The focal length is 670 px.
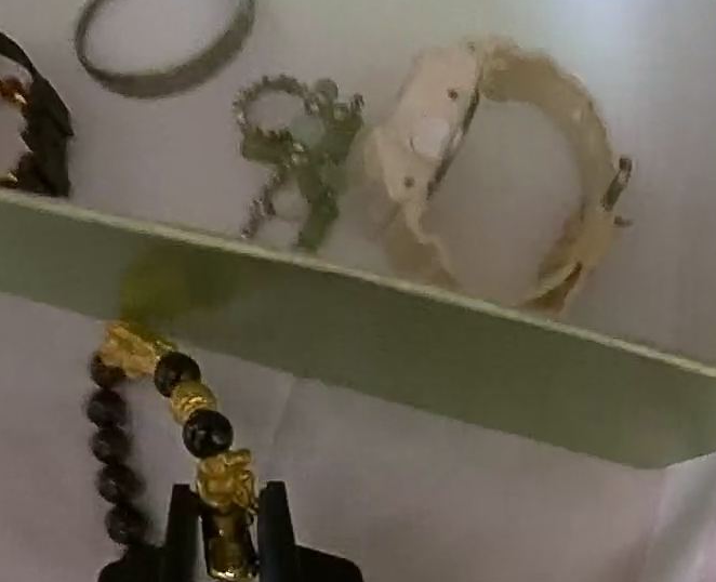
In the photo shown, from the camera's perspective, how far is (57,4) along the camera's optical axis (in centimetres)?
20.3

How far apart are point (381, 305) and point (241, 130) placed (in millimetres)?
103

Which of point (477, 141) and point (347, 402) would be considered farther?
point (477, 141)

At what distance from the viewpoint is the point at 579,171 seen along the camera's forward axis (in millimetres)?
173

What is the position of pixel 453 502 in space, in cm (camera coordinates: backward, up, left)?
(-14.5, -4.7, -2.3)

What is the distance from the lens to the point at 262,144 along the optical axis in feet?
0.576

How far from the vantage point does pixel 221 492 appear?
11.5cm

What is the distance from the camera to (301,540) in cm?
14.2

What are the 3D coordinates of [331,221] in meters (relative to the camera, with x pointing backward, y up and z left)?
(-0.168, 0.018, 0.006)

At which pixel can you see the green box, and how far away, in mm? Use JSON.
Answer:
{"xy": [458, 369], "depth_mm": 114}

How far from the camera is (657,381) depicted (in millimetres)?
91

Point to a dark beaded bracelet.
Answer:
(123, 453)

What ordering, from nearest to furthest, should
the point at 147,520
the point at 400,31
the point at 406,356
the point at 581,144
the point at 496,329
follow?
the point at 496,329 < the point at 406,356 < the point at 147,520 < the point at 581,144 < the point at 400,31

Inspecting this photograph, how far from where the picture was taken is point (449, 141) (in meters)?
0.134

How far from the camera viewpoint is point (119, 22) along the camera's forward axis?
0.649 feet

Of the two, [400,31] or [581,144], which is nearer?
[581,144]

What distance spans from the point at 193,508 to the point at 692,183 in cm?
15.6

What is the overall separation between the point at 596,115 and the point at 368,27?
0.251 feet

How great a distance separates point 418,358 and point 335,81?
10.1 cm
